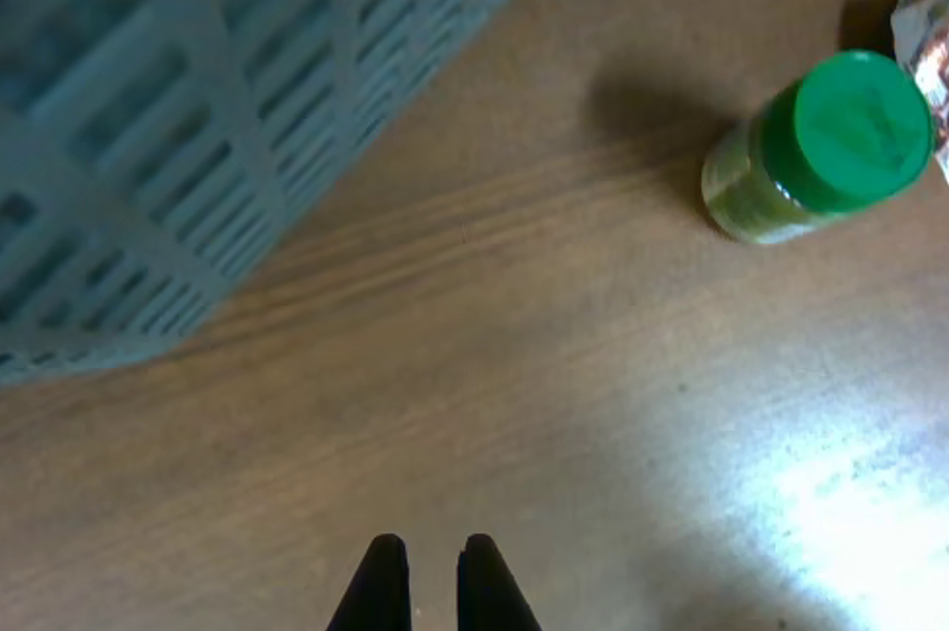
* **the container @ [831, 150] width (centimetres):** 6.0
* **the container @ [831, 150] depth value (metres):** 0.265
